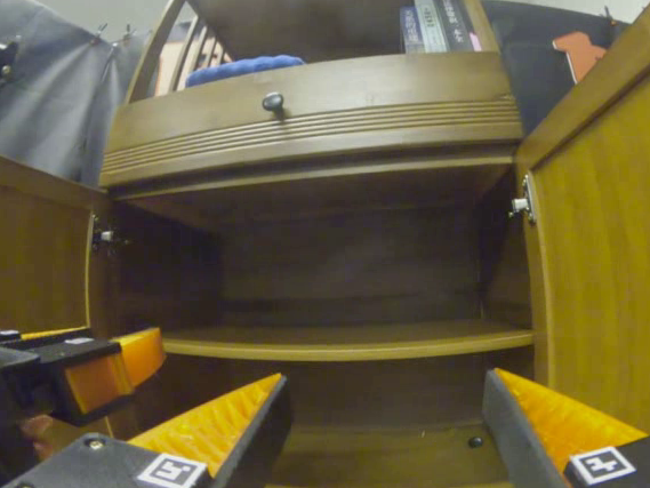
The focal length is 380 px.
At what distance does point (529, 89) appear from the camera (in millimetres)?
785

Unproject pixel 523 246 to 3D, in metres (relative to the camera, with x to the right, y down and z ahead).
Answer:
(0.237, 0.005, 0.393)

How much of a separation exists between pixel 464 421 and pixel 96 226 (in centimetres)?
80.9

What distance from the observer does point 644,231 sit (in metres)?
0.16

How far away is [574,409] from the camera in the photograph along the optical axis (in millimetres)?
95

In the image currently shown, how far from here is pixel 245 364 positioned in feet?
2.65

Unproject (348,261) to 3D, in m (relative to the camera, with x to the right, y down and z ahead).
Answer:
(0.050, 0.041, 0.767)

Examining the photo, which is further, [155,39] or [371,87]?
[155,39]

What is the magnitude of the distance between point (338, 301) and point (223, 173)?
1.420ft

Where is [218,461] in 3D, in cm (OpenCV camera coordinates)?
(-3.4, 7.1, 8.6)

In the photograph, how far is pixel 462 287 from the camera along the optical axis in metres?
0.71

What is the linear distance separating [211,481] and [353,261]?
2.287 feet

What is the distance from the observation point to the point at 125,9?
1.81 m

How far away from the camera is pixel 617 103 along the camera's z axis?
6.60 inches

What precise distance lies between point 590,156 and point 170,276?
648 millimetres

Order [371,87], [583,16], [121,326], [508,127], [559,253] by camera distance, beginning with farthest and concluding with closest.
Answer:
[583,16], [121,326], [371,87], [508,127], [559,253]

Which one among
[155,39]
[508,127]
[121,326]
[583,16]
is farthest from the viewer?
[583,16]

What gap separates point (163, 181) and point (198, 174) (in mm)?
56

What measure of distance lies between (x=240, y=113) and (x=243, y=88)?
1.87 inches

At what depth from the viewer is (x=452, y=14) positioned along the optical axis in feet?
1.70

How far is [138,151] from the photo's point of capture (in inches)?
17.89

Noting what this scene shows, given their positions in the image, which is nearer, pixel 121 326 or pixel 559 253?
pixel 559 253

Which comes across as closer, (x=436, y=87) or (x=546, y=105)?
(x=436, y=87)
